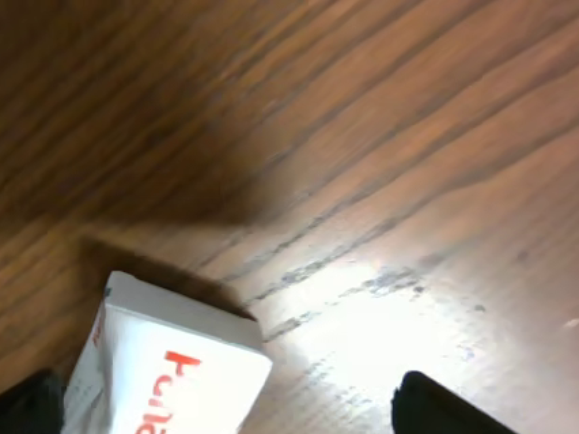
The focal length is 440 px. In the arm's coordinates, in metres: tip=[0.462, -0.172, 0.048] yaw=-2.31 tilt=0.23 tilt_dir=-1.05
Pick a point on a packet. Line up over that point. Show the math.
Packet: at (171, 370)
Where the gripper would land: (214, 330)
Error right in the image ≈ -0.013 m
Error up in the image ≈ -0.011 m
Image right, in the arm's axes = (cos(yaw), sin(yaw)) = (cos(-2.31), sin(-2.31)) = (-0.674, -0.739)
Image up, in the arm's axes = (-sin(yaw), cos(yaw)) = (0.739, -0.674)
Move = error right × image right + error up × image up = -0.013 × (-0.674, -0.739) + (-0.011) × (0.739, -0.674) = (0.001, 0.017) m
Target = tip + move = (0.462, -0.172) + (0.001, 0.017) = (0.463, -0.155) m
Distance to move = √(0.001² + 0.017²) = 0.017 m
Lined up already (within 0.02 m)? 0.017 < 0.02, so yes
